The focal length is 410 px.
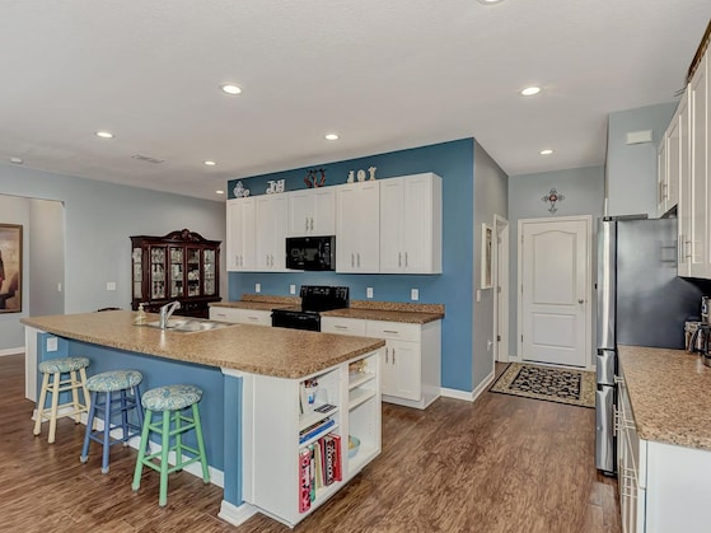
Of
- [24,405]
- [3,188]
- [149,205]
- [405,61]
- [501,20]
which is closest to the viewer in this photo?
[501,20]

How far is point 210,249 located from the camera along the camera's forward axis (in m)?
7.39

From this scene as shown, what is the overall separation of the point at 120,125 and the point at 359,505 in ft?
12.4

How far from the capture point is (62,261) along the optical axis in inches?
241

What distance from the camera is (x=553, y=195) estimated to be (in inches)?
218

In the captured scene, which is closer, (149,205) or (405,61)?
(405,61)

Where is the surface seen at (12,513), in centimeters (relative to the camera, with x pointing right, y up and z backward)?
(-198, -142, -234)

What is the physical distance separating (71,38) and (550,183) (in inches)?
212

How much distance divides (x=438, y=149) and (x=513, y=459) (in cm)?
304

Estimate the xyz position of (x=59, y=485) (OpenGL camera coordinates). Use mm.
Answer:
(-1910, -1410, -2625)

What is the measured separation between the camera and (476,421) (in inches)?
147

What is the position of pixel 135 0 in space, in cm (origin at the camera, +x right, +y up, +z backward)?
(-107, 130, -199)

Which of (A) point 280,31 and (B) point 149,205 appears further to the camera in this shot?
(B) point 149,205

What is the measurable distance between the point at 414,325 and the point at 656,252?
6.69ft

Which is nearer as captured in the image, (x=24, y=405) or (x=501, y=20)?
(x=501, y=20)

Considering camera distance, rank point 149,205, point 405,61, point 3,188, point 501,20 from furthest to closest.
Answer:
point 149,205, point 3,188, point 405,61, point 501,20

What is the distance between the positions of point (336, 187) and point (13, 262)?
561 centimetres

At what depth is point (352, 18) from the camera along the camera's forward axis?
6.99 feet

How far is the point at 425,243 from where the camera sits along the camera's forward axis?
418cm

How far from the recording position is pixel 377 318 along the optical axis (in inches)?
165

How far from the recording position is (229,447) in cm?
228

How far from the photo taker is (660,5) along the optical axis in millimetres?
2026

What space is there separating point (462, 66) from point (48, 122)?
3.67m
